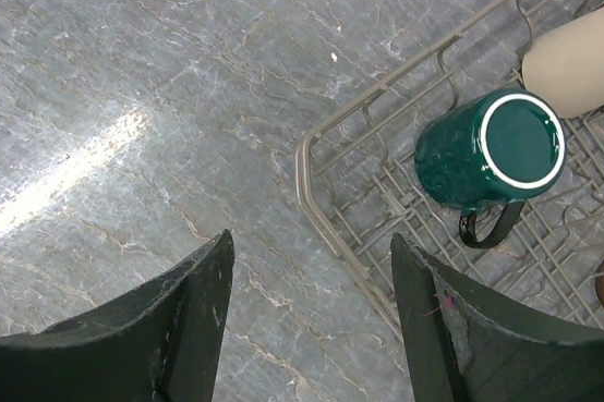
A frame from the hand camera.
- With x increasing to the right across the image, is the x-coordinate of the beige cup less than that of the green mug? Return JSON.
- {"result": "no"}
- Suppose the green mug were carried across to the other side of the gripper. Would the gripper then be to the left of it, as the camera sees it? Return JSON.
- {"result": "no"}
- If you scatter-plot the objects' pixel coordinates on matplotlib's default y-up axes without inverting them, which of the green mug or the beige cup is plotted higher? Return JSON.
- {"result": "the green mug"}
